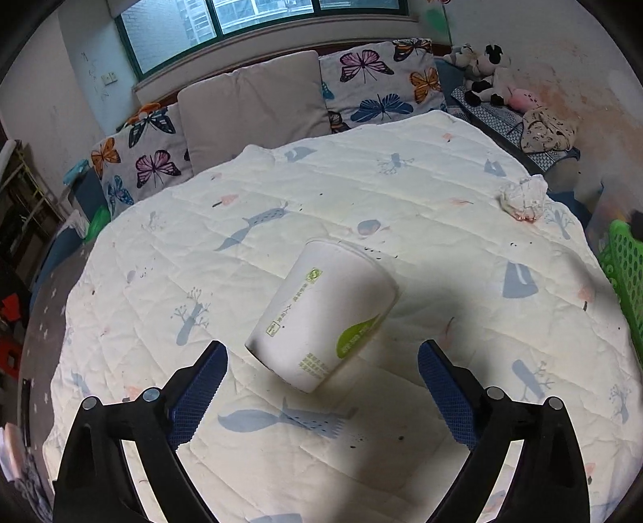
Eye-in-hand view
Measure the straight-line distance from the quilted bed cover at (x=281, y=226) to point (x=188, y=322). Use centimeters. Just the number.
13.9
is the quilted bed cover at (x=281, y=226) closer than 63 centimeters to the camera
yes
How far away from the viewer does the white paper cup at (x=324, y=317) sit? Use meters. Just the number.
0.134
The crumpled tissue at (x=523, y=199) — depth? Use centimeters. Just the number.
19.5
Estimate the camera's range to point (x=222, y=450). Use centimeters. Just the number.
13.7
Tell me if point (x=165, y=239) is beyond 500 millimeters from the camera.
no
